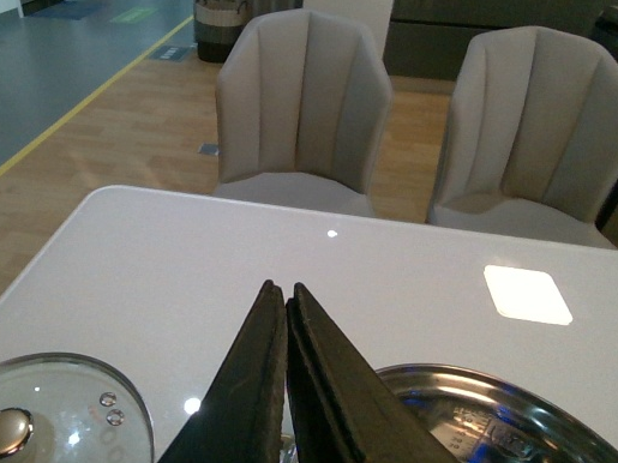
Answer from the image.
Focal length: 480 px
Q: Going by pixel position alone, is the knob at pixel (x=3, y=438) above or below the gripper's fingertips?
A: In the photo, the knob at pixel (x=3, y=438) is below the gripper's fingertips.
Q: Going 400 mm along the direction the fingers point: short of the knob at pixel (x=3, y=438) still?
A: no
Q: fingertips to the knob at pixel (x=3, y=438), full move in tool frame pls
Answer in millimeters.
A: You'd move 200 mm to the left, 292 mm down and 157 mm forward.
